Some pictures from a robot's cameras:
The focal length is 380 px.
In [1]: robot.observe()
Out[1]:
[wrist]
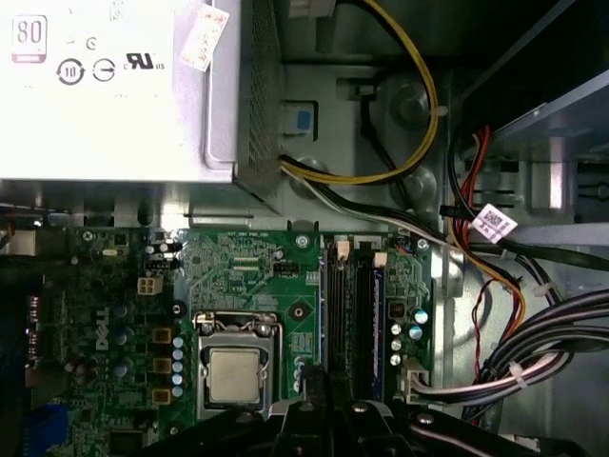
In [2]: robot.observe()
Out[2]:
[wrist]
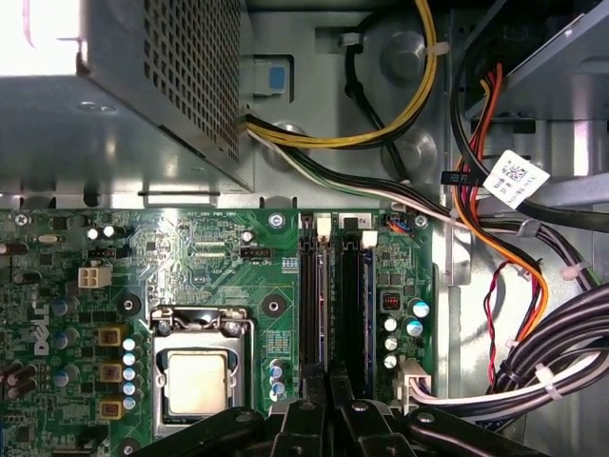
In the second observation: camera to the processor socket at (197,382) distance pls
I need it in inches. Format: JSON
{"result_in": 7.3}

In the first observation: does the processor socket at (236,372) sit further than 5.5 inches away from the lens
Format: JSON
{"result": true}

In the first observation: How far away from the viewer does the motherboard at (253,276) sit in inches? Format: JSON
{"result_in": 9.1}

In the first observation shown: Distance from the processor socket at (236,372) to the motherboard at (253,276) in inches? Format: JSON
{"result_in": 2.3}

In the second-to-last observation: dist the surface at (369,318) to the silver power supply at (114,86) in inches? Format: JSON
{"result_in": 7.0}

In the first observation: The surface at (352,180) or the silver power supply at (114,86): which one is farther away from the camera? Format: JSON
{"result": "surface at (352,180)"}

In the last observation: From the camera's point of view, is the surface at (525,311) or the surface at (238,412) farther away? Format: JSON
{"result": "surface at (525,311)"}

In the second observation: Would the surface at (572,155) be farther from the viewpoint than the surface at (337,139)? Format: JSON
{"result": true}

